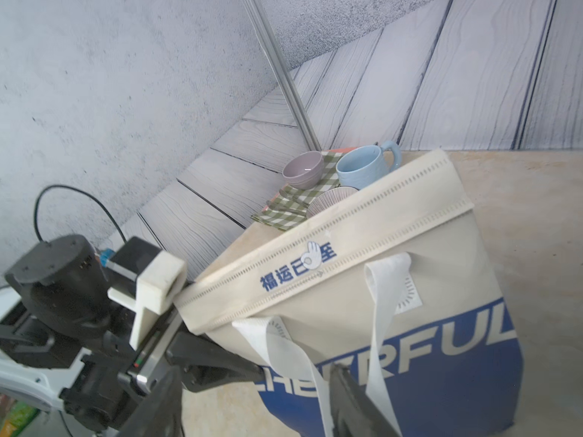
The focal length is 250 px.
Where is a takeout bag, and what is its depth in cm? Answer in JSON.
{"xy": [372, 284], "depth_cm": 14.8}
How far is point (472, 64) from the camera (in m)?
0.41
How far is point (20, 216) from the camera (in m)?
0.52
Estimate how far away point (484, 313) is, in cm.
15.2
